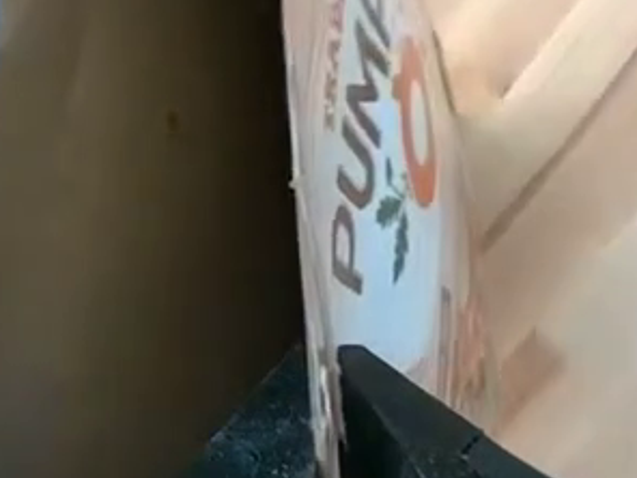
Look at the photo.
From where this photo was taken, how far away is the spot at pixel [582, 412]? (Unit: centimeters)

36.4

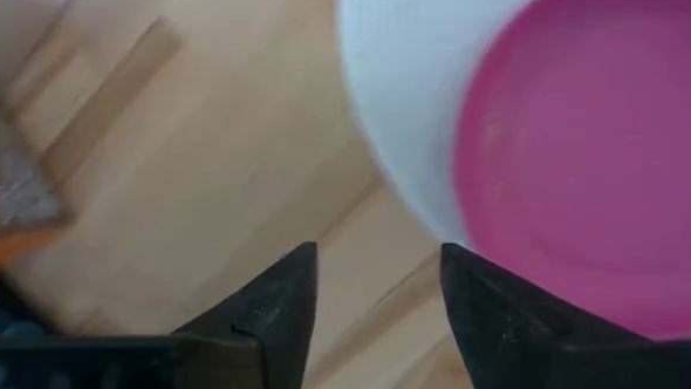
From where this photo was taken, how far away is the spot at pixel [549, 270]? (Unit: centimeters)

21.6

